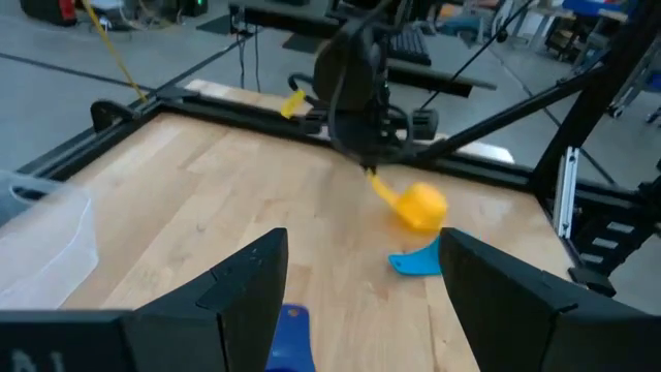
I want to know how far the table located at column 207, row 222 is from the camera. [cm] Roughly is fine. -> 44 cm.
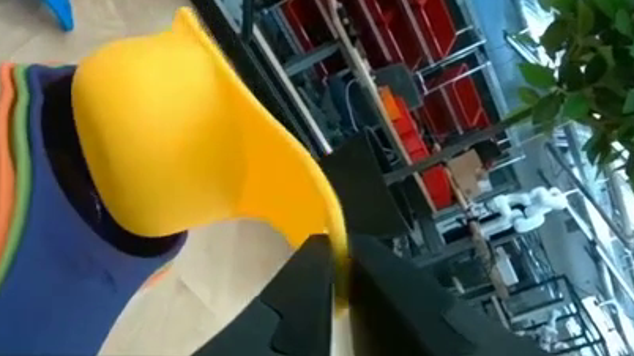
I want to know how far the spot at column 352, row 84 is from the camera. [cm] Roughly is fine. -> 344 cm.
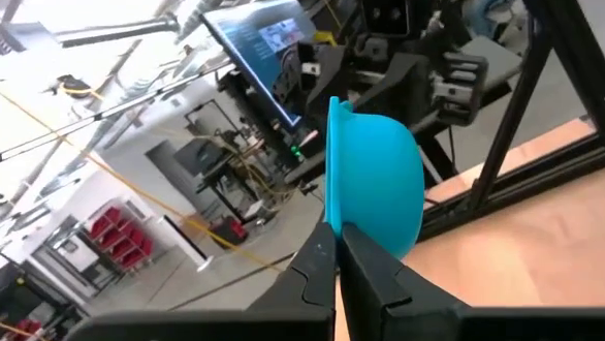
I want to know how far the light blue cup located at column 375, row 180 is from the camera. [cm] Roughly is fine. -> 12 cm.
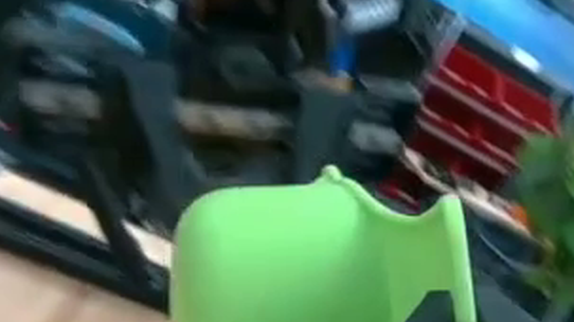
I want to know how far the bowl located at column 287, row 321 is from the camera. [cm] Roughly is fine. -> 13 cm.
